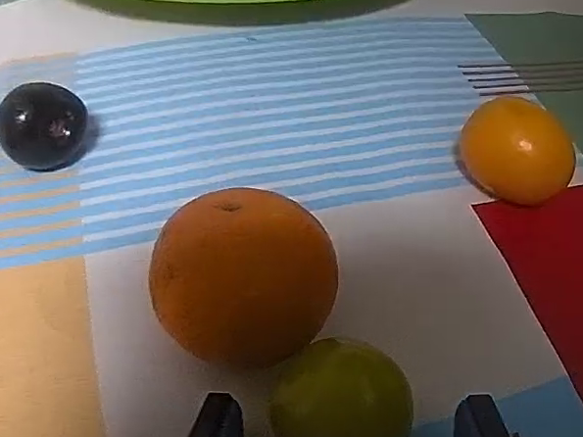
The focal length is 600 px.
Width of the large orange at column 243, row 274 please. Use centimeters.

3.9 cm.

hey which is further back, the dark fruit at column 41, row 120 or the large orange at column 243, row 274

The dark fruit.

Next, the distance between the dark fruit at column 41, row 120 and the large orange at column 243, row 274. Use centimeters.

8.7 cm.

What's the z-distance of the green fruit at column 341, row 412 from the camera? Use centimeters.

11.0 cm.

